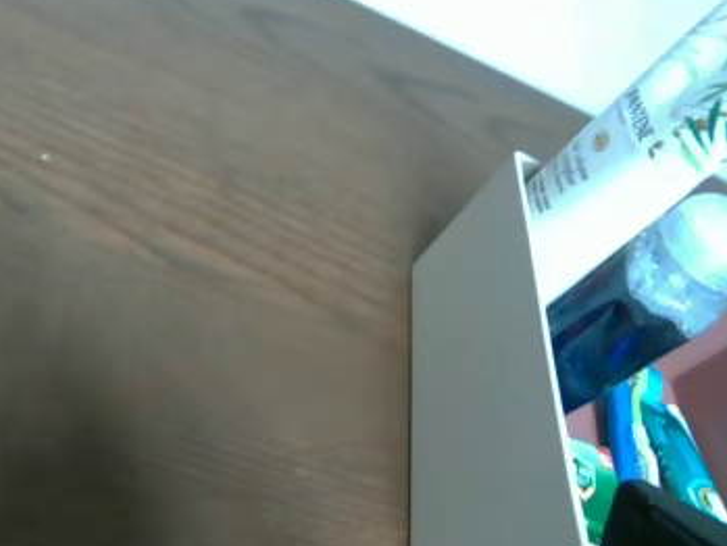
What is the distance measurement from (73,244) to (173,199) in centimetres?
6.2

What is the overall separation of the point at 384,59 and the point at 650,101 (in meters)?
0.29

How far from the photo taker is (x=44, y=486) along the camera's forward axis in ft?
0.71

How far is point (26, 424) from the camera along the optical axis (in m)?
0.22

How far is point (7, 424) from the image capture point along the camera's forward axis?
221 mm

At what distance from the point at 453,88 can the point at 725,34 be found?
0.31 m

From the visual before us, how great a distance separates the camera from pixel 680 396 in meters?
0.43

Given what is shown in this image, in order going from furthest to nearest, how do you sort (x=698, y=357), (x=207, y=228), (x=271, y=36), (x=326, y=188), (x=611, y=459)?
(x=271, y=36) > (x=698, y=357) > (x=326, y=188) > (x=611, y=459) > (x=207, y=228)

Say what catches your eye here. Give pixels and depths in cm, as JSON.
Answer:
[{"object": "tube", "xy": [680, 92], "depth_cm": 26.4}]

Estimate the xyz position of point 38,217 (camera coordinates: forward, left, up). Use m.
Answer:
(0.279, 0.142, 0.024)

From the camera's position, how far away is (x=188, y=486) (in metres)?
0.24

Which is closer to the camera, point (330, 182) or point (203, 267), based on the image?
point (203, 267)

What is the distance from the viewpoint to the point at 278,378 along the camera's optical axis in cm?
29.5

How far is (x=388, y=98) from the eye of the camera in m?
0.50

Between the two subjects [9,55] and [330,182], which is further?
[330,182]

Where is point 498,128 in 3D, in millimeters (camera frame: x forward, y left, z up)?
(553, -104, 114)

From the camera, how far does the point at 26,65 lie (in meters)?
0.33

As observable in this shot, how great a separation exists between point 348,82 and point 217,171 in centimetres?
16.4
